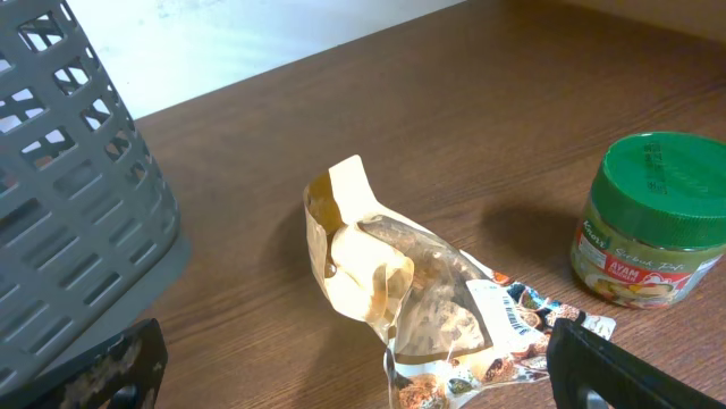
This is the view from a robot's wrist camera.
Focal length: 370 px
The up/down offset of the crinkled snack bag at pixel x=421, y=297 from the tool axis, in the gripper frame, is 2.5 inches down.
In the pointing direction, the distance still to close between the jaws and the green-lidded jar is 3.3 inches.
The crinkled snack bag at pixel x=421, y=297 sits 4.7 inches from the gripper's fingertips.
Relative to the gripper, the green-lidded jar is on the right.
